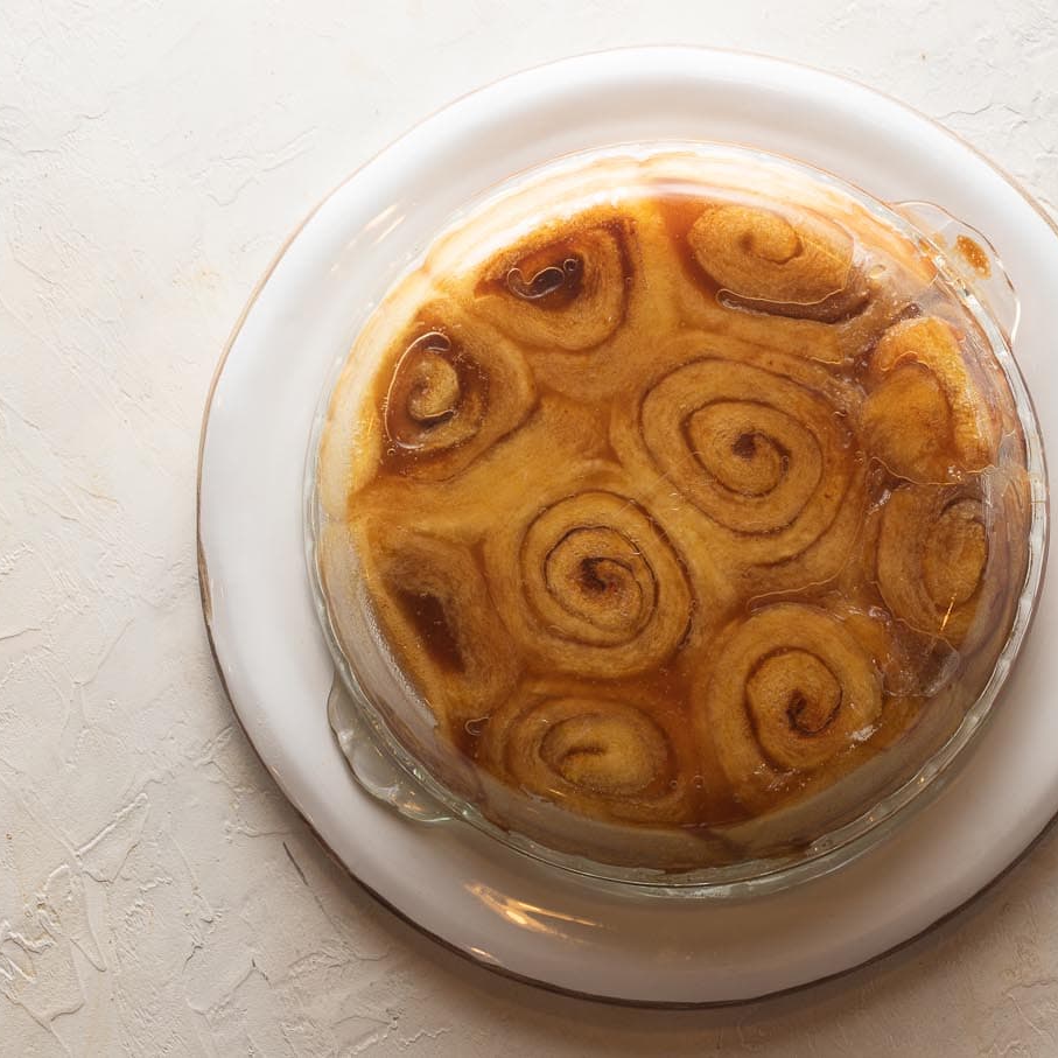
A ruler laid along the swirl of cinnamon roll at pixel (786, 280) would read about 0.072 m.
